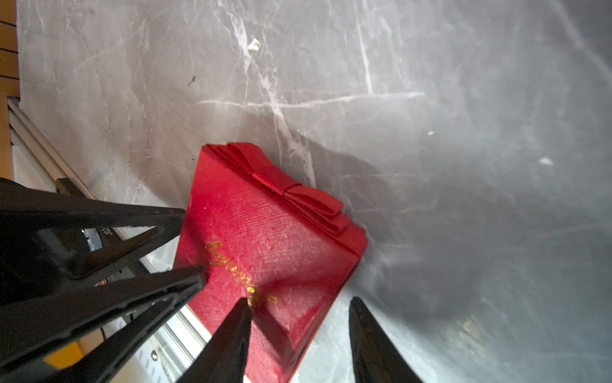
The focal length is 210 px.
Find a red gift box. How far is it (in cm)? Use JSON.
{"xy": [279, 244], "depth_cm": 8.6}
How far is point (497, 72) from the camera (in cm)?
7.6
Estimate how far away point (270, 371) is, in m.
0.096
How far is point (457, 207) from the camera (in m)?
0.087
